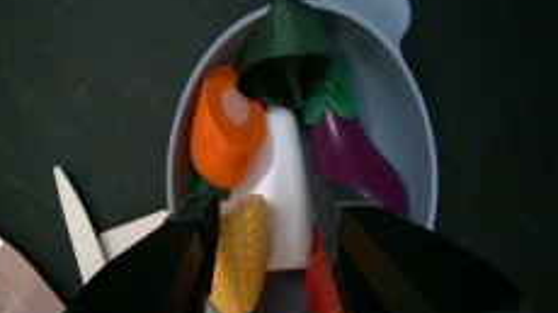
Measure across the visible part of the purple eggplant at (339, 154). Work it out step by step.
Real size ≈ 2.8 cm
Edge pixels: (317, 166), (370, 138)
Size in the image = sqrt((370 - 317)^2 + (166 - 138)^2) = 60 px
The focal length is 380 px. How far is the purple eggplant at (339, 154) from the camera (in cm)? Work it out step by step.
Distance from the camera = focal length * real size / size in the image = 380 * 2.8 / 60 = 17.7 cm
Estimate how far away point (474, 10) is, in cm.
21.1
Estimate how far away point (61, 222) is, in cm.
22.5
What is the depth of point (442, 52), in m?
0.212
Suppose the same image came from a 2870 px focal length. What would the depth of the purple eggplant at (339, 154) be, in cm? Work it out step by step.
Distance from the camera = focal length * real size / size in the image = 2870 * 2.8 / 60 = 133.9 cm
